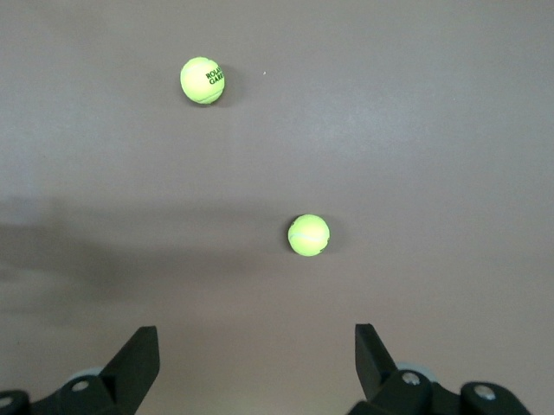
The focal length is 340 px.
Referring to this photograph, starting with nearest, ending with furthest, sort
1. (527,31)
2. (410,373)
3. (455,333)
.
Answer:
(410,373), (527,31), (455,333)

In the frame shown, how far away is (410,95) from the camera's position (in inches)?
21.59

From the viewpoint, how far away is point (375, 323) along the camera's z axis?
607 mm

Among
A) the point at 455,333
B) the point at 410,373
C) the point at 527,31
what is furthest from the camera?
the point at 455,333

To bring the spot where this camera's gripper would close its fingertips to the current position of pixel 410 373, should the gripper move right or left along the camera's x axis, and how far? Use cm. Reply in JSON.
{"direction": "right", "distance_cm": 5.3}

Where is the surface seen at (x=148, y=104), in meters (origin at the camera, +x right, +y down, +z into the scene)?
(-0.222, -0.178, 0.567)

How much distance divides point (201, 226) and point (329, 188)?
0.234 metres

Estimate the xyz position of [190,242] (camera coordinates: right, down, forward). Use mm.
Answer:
(-158, 60, 599)

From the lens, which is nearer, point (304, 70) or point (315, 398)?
point (304, 70)

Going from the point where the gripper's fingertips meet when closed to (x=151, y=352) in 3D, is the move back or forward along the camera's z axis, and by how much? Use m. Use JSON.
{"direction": "back", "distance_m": 0.021}

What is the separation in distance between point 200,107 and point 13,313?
528 mm

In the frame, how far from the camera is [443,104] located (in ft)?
1.799

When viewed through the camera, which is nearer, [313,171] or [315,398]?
[313,171]

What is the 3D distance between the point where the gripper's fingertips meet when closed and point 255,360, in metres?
0.515

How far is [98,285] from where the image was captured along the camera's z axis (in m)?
0.616

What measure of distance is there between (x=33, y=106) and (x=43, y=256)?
26.7cm

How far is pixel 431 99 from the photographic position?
1.798ft

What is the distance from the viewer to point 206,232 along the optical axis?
0.595 meters

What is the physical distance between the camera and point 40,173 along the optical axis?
58.9 centimetres

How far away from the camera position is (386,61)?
0.542 m

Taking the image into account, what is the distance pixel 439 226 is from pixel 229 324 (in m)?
0.413

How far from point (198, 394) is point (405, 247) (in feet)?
1.570

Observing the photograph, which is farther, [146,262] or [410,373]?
[146,262]

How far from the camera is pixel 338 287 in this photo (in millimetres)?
600

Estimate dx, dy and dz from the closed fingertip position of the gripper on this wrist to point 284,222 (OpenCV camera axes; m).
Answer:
(0.020, -0.036, 0.423)

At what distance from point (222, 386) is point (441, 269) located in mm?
462

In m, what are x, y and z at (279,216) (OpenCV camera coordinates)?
(0.000, 0.013, 0.586)
